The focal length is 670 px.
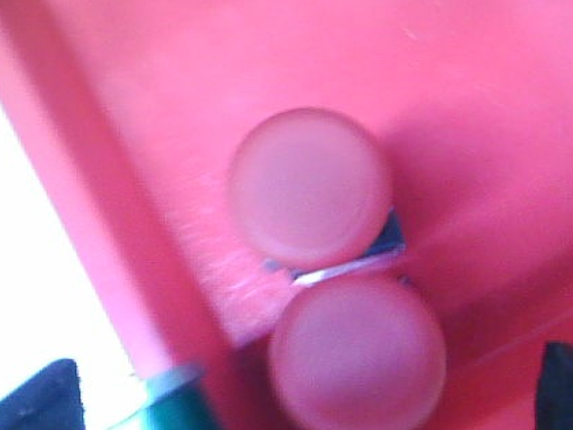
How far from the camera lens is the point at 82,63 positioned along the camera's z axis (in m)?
0.248

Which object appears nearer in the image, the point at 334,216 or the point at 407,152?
the point at 334,216

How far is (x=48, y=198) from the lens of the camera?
8.46 inches

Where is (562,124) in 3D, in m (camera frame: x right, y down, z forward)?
(0.090, -0.029, 0.218)

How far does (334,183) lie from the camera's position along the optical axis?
15.1cm

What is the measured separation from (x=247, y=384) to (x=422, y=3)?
14.2 centimetres

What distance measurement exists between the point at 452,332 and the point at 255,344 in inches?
2.54

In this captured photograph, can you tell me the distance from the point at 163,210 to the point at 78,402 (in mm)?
132

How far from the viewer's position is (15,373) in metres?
0.242

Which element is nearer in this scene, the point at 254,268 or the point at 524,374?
the point at 524,374

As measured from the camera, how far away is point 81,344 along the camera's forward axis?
9.43 inches

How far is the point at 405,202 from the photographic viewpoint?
8.77 inches

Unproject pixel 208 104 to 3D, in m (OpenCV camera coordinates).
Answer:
(-0.028, -0.039, 0.240)

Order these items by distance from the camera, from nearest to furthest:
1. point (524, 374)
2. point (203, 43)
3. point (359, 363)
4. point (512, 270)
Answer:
point (359, 363)
point (524, 374)
point (512, 270)
point (203, 43)

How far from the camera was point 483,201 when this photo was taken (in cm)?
21.9

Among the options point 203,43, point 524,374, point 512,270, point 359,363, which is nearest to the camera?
point 359,363

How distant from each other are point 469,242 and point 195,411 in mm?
106

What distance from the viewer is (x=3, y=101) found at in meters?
0.221

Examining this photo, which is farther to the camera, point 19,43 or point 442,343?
point 19,43

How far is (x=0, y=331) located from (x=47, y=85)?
0.089 meters

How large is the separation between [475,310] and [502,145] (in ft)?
0.180

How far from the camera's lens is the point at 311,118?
6.05 inches

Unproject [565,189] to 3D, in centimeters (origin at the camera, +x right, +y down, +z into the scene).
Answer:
(9.0, -0.8, 21.5)
